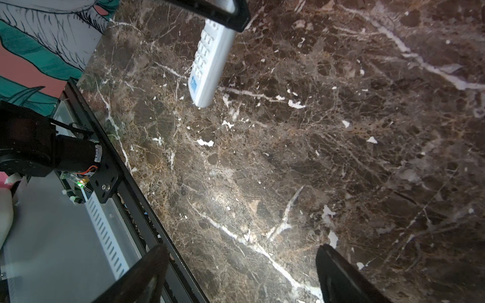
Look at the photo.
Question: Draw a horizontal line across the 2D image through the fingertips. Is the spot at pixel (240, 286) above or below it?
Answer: Below.

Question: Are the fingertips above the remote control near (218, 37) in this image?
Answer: No.

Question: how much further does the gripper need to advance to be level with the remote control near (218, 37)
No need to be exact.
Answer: 13 cm.

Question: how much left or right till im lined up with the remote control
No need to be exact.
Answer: 2 cm to the left.

